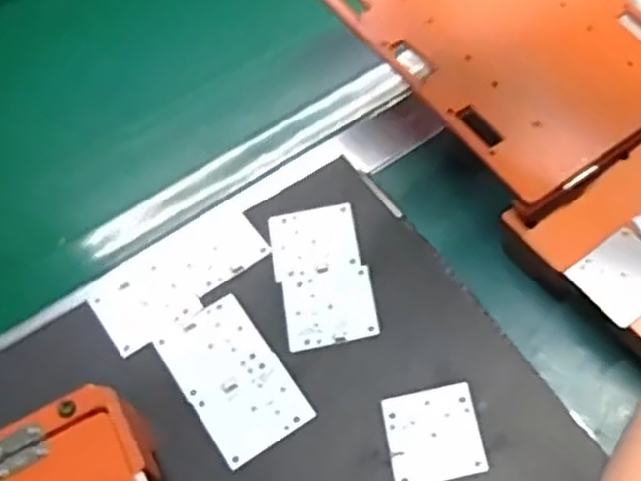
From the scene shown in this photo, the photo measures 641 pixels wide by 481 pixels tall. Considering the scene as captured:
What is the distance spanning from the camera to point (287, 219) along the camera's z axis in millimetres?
446

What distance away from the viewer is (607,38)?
444 millimetres

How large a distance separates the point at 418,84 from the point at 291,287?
135 mm

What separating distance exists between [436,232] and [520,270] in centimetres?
5.6

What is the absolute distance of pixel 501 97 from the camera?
0.423 meters

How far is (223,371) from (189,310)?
4.3cm

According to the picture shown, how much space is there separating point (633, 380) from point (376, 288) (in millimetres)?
150

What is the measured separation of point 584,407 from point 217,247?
22.4 centimetres

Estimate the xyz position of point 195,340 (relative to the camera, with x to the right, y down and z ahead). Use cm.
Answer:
(-6.2, 5.4, 41.3)

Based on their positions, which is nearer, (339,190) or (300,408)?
(300,408)

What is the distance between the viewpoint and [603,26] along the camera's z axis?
448mm

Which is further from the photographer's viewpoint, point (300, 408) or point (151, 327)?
point (151, 327)

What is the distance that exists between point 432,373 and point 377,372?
2.8 centimetres

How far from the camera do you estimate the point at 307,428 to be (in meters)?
0.374

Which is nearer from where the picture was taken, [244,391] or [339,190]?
[244,391]

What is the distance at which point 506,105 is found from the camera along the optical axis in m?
0.419

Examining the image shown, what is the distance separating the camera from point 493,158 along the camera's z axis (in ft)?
1.320

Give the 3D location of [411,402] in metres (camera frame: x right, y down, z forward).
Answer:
(0.046, 0.082, 0.369)

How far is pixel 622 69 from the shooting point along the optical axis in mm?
431

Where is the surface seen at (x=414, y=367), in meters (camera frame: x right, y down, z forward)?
(0.049, 0.066, 0.380)

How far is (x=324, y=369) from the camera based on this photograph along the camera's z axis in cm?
38.9
